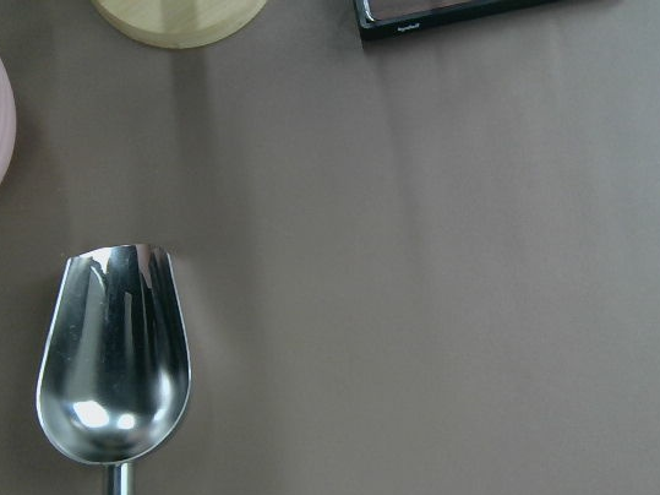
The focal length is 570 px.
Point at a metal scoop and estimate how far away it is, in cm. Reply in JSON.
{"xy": [113, 369], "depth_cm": 37.4}
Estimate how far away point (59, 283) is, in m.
0.403
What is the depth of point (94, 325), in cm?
38.0
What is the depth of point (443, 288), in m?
0.405
